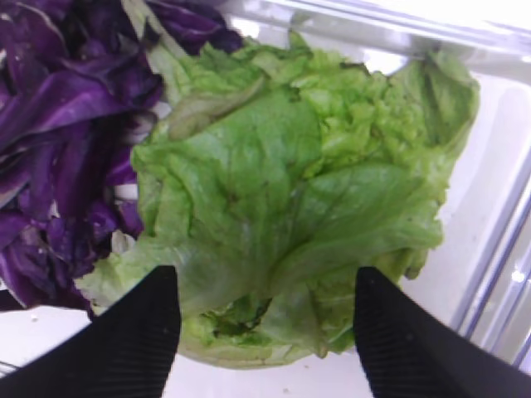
which direction should the robot hand go, and how much, to face the light-green lettuce at (290, 191) straight on
Give it in millimeters. Answer in a sentence.
Correction is 7 millimetres to the right and 28 millimetres up.
What's the forward offset of the light-green lettuce at (290, 191) from the fingertips along the tool axis (millimeters)? Answer in a sentence.
It's 15 millimetres.
